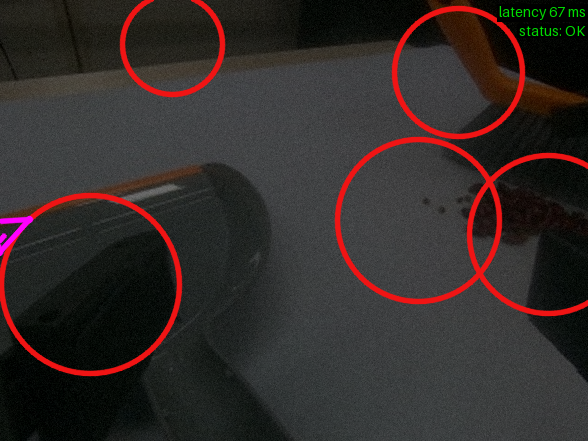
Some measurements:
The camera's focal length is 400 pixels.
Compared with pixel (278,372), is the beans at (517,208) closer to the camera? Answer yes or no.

No.

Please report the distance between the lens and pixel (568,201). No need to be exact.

Roughly 31 centimeters.

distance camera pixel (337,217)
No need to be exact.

Roughly 27 centimeters.

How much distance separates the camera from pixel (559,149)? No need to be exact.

Roughly 35 centimeters.

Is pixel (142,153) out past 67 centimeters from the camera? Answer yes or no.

No.

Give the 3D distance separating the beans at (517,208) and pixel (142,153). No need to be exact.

Roughly 28 centimeters.

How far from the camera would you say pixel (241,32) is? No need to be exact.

Roughly 156 centimeters.

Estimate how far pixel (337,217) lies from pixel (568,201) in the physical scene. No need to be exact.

Roughly 20 centimeters.

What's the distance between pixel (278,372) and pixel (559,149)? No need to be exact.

Roughly 33 centimeters.

